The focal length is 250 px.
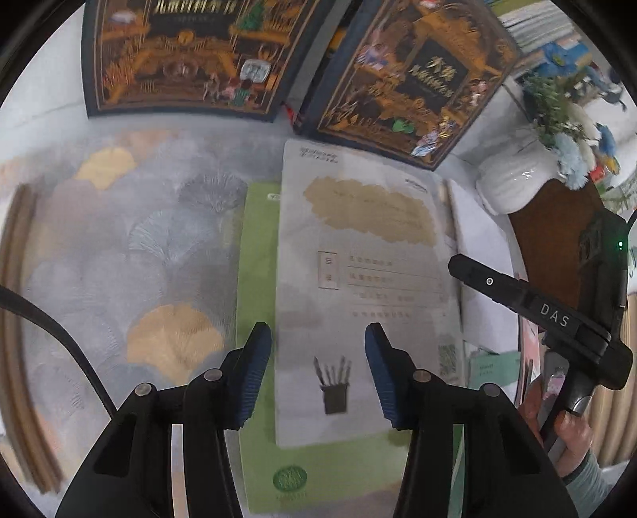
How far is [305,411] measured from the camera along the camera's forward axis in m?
0.115

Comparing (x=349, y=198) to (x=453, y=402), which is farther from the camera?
(x=349, y=198)

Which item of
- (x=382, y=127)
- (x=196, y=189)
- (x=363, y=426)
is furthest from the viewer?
(x=382, y=127)

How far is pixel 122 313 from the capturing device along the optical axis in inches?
4.03

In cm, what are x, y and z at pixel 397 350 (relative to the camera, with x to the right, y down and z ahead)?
(3.2, 3.4, 9.0)

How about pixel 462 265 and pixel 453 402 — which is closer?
pixel 453 402

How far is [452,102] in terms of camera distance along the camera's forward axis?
0.609ft

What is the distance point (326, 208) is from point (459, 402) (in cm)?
14.4

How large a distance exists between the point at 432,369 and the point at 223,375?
0.484 feet

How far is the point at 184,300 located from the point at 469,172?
0.468m

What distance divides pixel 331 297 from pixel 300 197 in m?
0.073

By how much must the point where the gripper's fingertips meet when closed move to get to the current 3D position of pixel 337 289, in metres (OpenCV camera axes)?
(0.012, -0.020, 0.018)

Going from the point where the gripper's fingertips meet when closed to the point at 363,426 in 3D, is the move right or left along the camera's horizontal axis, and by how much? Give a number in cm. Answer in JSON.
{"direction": "right", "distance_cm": 2.8}

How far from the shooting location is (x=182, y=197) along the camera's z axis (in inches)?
5.57

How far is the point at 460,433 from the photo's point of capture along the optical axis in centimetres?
15.1

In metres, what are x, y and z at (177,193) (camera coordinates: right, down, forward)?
(-0.096, -0.050, 0.141)

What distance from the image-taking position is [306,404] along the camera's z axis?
0.116 m

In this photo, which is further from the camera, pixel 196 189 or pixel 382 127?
pixel 382 127

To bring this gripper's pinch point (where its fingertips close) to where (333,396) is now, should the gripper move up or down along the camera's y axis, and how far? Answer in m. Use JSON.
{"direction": "down", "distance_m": 0.038}

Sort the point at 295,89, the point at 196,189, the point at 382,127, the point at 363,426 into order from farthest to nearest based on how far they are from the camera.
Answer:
the point at 382,127, the point at 295,89, the point at 196,189, the point at 363,426

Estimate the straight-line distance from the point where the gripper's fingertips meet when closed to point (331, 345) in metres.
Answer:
0.013

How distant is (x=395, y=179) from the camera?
0.229 meters

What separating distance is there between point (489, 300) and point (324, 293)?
0.206 meters

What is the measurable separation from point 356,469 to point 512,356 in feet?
0.784

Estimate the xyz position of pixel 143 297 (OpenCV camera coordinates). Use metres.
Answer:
(-0.099, 0.018, 0.111)

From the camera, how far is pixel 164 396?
6.4 cm

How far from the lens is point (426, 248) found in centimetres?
20.1
